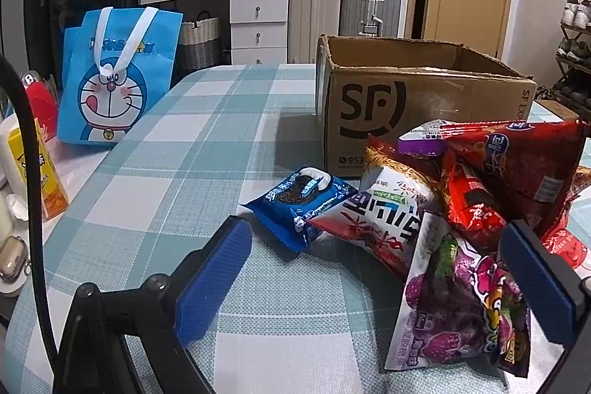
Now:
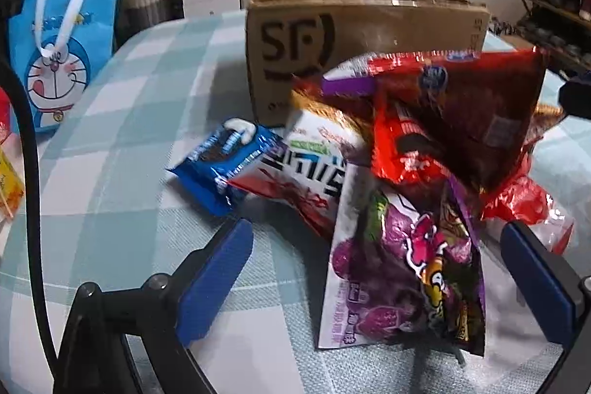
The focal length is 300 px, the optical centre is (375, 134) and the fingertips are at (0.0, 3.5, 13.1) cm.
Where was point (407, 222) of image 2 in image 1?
[470, 261]
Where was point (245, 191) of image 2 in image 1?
[321, 231]
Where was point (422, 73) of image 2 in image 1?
[487, 140]
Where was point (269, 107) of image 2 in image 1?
[340, 160]
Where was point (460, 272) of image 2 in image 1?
[511, 304]
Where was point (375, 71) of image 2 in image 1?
[446, 136]
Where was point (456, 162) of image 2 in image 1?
[510, 215]
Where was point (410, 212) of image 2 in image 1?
[472, 254]
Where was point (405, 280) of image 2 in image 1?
[470, 308]
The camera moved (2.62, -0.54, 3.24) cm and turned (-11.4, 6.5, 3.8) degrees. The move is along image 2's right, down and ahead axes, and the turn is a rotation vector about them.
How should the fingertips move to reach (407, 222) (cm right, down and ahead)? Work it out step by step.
Same point in image 1: (470, 261)
Lens distortion: too large to triangulate
Depth: about 13.3 cm
Right of the camera = (x - centre x) * depth / focal length = (407 - 375) * 13.3 / 300 = 1.4 cm
Down from the camera = (y - centre y) * depth / focal length = (222 - 134) * 13.3 / 300 = 3.9 cm
From the fingertips = (right, down, depth) - fingertips = (1.4, 3.9, 13.3) - (0.0, 3.5, 13.1) = (1.4, 0.4, 0.2) cm
Between the fingers? yes
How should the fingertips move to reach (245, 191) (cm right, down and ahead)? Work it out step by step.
Same point in image 1: (321, 231)
Lens distortion: too large to triangulate
Depth: about 19.6 cm
Right of the camera: about -9.2 cm
Down from the camera: about 4.1 cm
From the fingertips = (right, down, depth) - fingertips = (-9.2, 4.1, 19.6) - (0.0, 3.5, 13.1) = (-9.2, 0.6, 6.5) cm
Between the fingers? no
